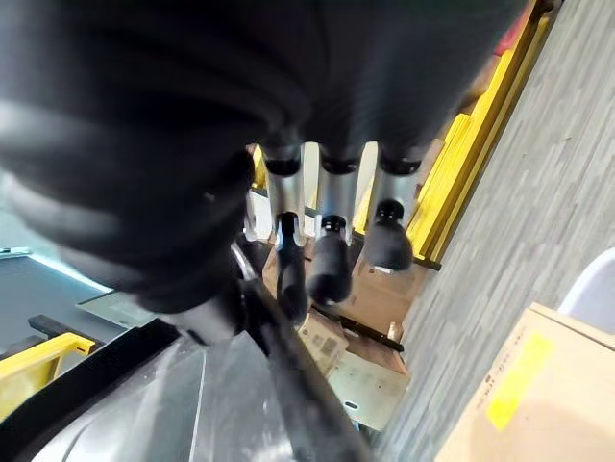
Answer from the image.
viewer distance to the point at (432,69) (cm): 7.5
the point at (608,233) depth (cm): 80.5
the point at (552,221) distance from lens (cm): 102.1
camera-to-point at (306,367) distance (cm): 7.9
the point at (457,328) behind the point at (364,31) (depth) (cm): 122.7
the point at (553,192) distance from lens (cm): 107.1
